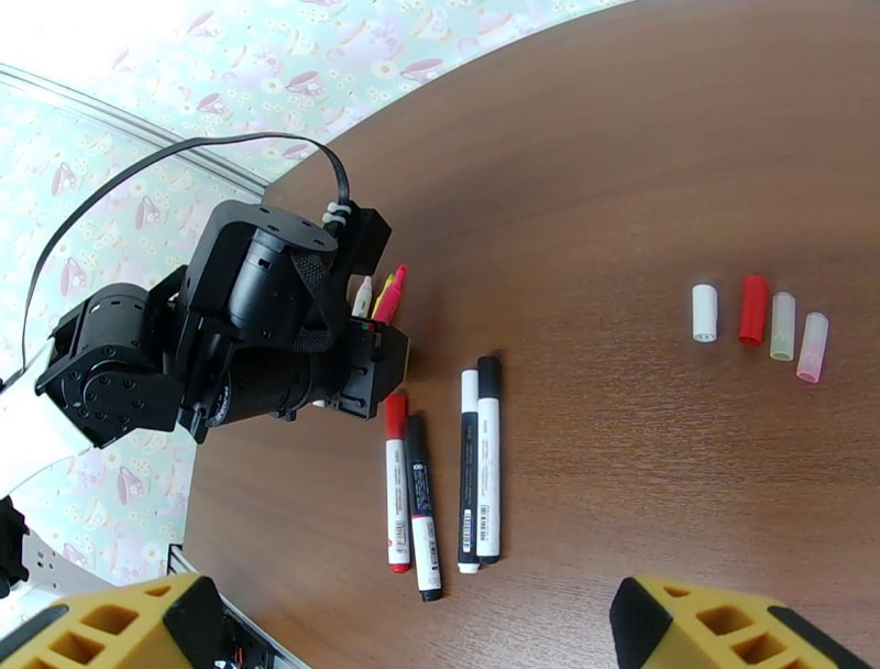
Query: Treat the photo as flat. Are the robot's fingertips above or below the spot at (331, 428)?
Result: Below.
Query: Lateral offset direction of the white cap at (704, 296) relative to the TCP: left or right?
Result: Right.
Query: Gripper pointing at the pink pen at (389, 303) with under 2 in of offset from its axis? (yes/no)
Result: No.
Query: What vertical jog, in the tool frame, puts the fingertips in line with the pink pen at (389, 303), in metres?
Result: Down by 0.059 m.
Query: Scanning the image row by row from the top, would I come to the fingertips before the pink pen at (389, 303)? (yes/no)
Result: No.
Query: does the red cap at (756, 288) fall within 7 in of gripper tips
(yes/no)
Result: No.
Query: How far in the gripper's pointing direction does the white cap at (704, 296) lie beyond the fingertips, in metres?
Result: Around 0.167 m.
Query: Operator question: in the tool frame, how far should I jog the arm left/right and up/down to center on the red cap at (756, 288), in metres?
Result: Right by 0.183 m, up by 0.029 m.
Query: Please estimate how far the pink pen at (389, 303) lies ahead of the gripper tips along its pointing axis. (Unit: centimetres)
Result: Around 35.1 cm.
